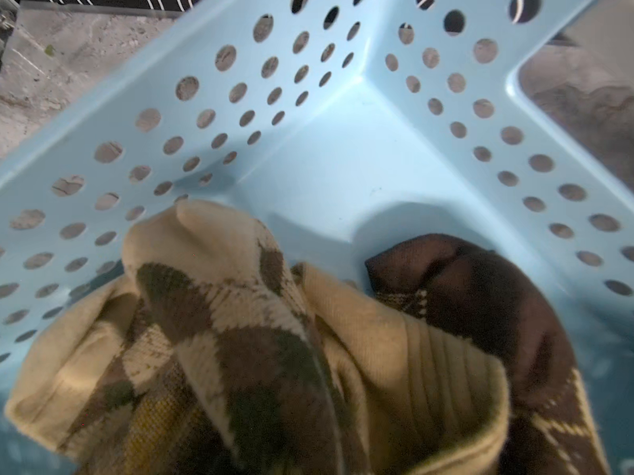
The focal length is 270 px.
How big is the gap between the gripper tips and the light blue perforated plastic basket located at (x=318, y=135)? In centimetres, please. Answer in a sentence.
Answer: From the fingertips, the distance to the light blue perforated plastic basket located at (x=318, y=135) comes to 11.0 cm.
Do the fingers need to come up or go down in the wrist cam's view to aim at the dark brown sock located at (x=482, y=296)? Answer in a sentence.
Answer: Aiming the end effector at the dark brown sock located at (x=482, y=296) requires, in the camera image, a move up.
Tell me how far into the scene the dark brown sock located at (x=482, y=296) sits, measured from the camera. In centimetres, please. Answer in a sentence.
Answer: The distance between the lens and the dark brown sock located at (x=482, y=296) is 9.5 cm.
Is the dark brown sock located at (x=482, y=296) left or right of the robot hand? Answer in a sentence.
Answer: To reach the dark brown sock located at (x=482, y=296), the hand has to go right.
